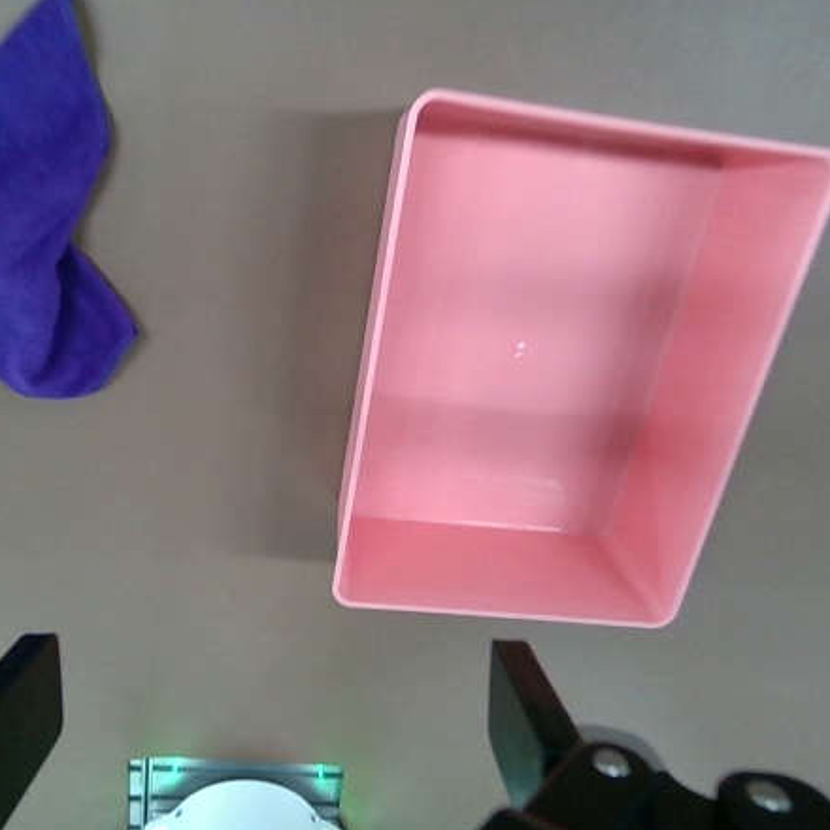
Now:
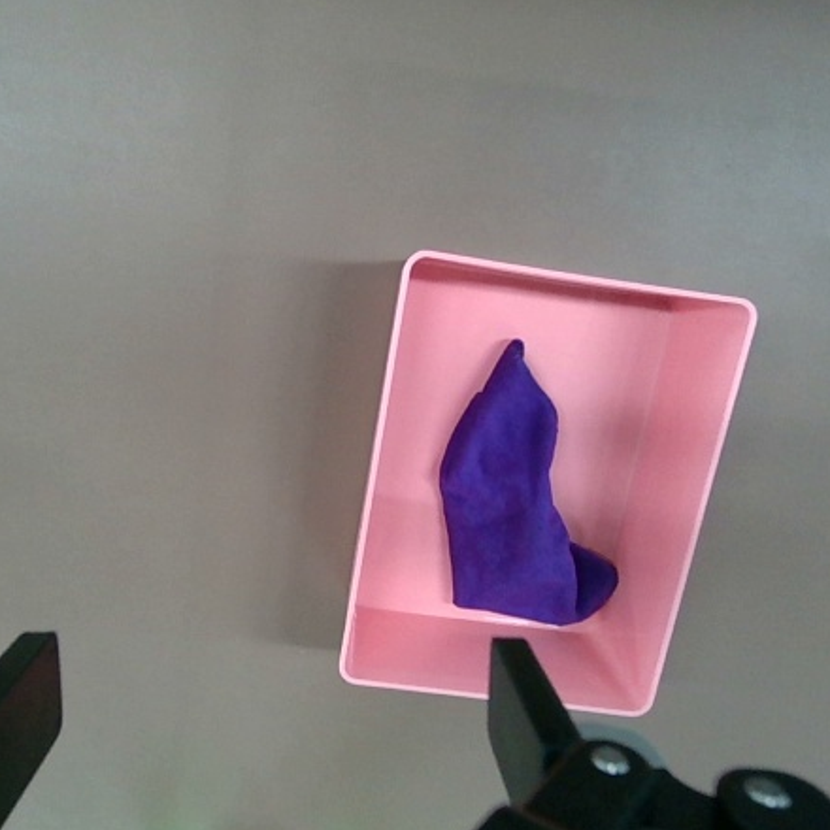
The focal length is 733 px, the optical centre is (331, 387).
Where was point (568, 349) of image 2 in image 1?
[597, 216]
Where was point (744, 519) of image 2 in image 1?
[780, 409]
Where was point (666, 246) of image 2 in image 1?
[722, 85]
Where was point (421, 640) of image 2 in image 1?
[422, 550]
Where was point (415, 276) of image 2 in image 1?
[421, 124]
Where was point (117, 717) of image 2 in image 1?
[89, 637]
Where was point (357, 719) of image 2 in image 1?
[350, 629]
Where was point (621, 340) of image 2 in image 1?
[658, 204]
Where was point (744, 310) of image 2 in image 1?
[825, 165]
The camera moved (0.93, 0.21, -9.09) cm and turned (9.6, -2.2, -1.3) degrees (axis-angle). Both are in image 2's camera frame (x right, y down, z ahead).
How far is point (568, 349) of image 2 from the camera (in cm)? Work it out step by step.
Match in image 1: (597, 216)
Lens distortion: small
Corrected for the turn = (597, 216) rotated by (-9.6, 2.2, 1.3) degrees = (625, 346)
Shift in x = 625 - 568 = 57 px
Pixels from centre = 625 - 331 = 294 px
Depth = (focal length · move right - pixels from centre · move ahead) / shift = (733 · 0.93 - 294 · (-9.09)) / 57 = (681.69 - (-2672.46)) / 57 = 3354.15 / 57 = 58.8 cm
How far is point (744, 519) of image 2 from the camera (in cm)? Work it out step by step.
Match in image 1: (780, 409)
Lens distortion: small
Corrected for the turn = (780, 409) rotated by (-9.6, 2.2, 1.3) degrees = (828, 547)
Shift in x = 828 - 744 = 84 px
Pixels from centre = 828 - 331 = 497 px
Depth = (focal length · move right - pixels from centre · move ahead) / shift = (733 · 0.93 - 497 · (-9.09)) / 84 = (681.69 - (-4517.73)) / 84 = 5199.42 / 84 = 61.9 cm
